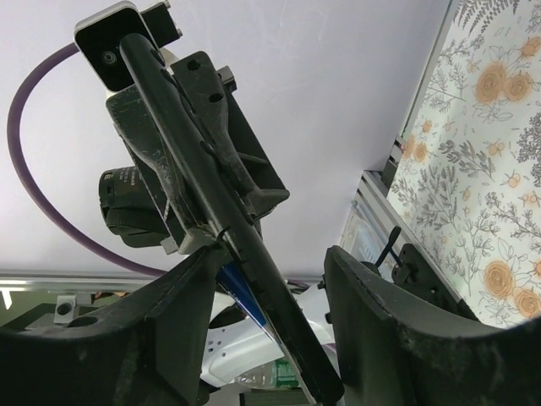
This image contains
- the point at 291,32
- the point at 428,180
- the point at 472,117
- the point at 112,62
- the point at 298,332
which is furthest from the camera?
the point at 291,32

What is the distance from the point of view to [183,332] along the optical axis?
0.09m

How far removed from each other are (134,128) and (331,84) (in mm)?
486

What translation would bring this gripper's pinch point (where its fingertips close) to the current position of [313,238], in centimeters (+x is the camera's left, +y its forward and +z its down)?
(-9.3, 64.8, 5.7)

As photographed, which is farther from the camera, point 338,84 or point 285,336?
point 338,84

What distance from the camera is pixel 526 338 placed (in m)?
0.04

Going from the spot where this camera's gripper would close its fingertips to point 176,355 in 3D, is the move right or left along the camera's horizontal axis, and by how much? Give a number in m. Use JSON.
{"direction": "left", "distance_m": 0.023}

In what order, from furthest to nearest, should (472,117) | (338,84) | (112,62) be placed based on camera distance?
(338,84) > (472,117) > (112,62)

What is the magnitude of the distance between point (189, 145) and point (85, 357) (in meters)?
0.09

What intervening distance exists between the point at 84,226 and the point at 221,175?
66.2cm

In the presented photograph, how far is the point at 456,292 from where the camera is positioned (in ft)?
1.46

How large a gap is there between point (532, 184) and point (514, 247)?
6.5cm

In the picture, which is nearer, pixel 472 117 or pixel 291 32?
pixel 472 117

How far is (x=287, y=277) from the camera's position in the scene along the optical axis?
85.3cm

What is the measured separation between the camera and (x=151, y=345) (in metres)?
0.07

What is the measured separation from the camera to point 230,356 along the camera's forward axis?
17.63 inches

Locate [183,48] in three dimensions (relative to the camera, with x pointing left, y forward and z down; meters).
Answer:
(0.132, 0.556, -0.234)

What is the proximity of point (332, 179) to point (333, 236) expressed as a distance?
0.14 m

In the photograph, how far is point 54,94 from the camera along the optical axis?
0.56 meters

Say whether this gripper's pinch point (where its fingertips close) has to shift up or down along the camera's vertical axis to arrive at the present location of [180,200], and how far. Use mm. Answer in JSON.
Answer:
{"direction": "up", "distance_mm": 21}

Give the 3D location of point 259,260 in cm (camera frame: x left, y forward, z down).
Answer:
(0.3, 11.7, 1.8)

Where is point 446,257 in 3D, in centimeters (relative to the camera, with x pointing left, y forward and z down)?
(-22.6, 46.6, 7.0)

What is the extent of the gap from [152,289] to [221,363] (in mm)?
395

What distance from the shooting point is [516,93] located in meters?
0.38

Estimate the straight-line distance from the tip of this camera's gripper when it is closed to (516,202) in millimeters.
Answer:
334

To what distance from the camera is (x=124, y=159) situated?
633 mm

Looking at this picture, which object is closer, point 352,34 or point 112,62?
point 112,62
